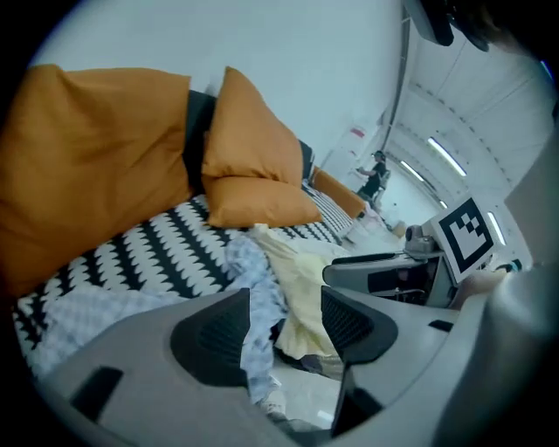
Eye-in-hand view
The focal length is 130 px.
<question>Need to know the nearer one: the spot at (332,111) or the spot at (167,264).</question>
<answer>The spot at (167,264)</answer>
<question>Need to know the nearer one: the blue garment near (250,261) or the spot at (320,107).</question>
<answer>The blue garment near (250,261)</answer>
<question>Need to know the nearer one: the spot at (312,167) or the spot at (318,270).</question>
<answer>The spot at (318,270)</answer>
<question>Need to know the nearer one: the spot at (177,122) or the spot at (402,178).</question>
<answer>The spot at (177,122)</answer>
